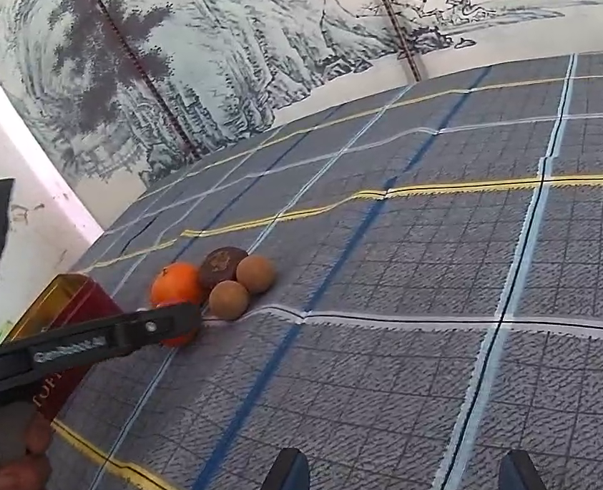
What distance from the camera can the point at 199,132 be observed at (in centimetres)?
90.0

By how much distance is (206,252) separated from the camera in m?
0.380

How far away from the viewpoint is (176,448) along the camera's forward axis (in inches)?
7.72

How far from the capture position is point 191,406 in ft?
0.711

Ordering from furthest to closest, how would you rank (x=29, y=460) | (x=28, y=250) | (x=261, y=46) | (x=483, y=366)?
(x=28, y=250)
(x=261, y=46)
(x=29, y=460)
(x=483, y=366)

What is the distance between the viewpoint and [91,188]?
113.4cm

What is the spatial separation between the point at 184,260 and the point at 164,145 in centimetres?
64.0

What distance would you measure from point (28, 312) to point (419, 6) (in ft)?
2.165

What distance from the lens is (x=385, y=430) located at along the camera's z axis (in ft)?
0.475

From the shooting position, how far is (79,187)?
115.0 cm

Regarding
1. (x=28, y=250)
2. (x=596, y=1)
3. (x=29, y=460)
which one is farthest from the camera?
(x=28, y=250)

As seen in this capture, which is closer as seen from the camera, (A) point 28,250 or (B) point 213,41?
(B) point 213,41

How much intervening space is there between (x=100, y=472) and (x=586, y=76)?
504 mm

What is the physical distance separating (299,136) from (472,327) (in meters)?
0.434

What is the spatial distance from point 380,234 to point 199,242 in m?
0.212

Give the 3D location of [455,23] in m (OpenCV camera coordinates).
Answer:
(0.204, -0.344, 0.577)

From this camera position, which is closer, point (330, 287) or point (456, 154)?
point (330, 287)

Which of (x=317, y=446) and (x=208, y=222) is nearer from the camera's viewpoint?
(x=317, y=446)

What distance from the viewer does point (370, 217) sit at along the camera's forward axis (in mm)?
281

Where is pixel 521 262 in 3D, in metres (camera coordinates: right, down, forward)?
(0.098, 0.005, 0.181)

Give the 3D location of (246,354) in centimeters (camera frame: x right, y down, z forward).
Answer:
(-3.0, 5.6, 22.7)

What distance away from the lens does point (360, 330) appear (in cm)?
19.7

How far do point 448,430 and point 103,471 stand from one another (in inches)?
7.85
